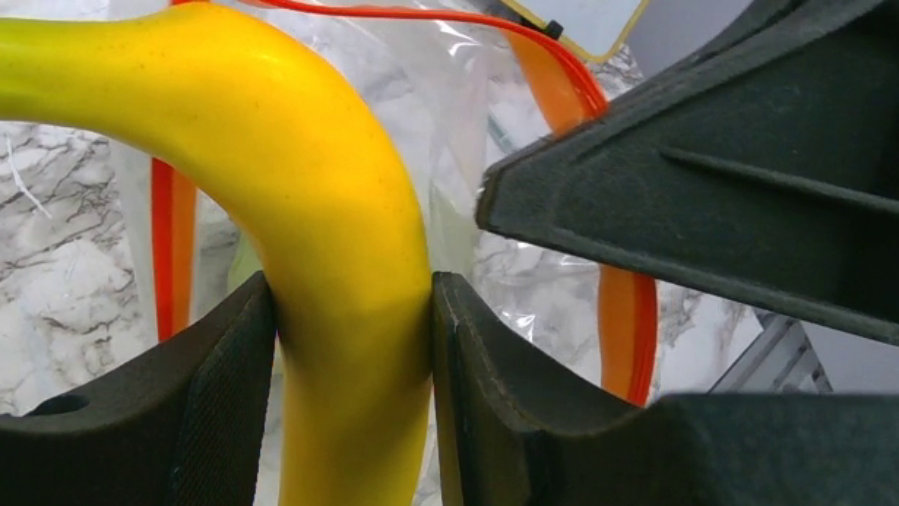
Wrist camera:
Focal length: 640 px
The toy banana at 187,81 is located 6.6 centimeters from the end effector's fingertips.
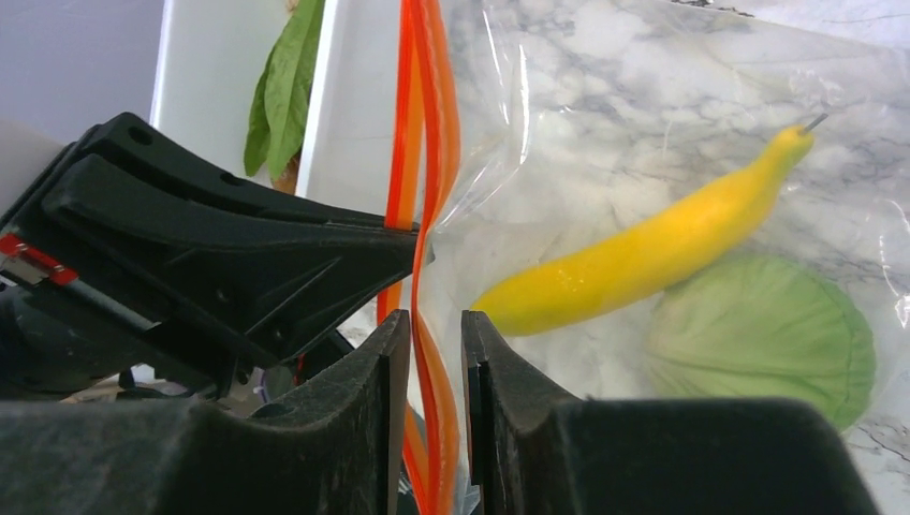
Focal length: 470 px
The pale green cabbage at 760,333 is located 14.9 centimeters from the end effector's fingertips.
